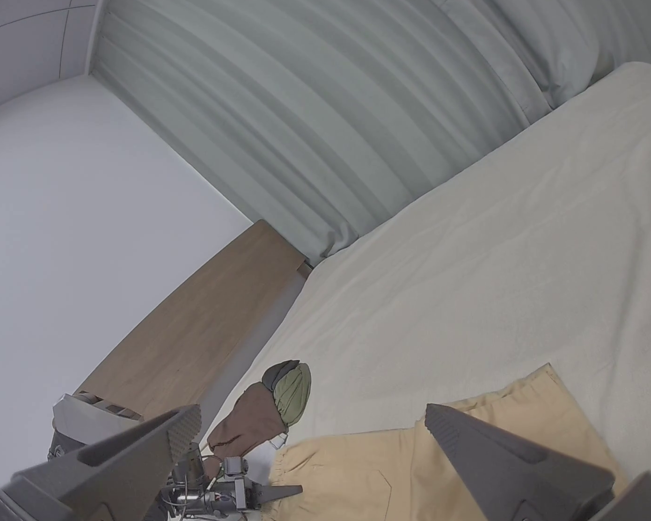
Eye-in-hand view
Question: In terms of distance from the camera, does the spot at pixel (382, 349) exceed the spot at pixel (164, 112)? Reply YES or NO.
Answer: NO

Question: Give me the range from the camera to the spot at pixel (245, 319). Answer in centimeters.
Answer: 112.9

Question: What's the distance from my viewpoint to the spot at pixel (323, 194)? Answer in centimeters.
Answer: 129.2

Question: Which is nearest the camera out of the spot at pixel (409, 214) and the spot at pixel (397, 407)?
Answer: spot at pixel (397, 407)

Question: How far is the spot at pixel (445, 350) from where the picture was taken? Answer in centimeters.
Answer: 34.4

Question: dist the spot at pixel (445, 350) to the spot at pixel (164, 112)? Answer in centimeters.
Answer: 185.7

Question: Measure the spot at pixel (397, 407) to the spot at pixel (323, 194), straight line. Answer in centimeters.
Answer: 113.5

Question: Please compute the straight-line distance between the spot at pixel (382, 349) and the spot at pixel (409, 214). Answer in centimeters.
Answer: 72.2

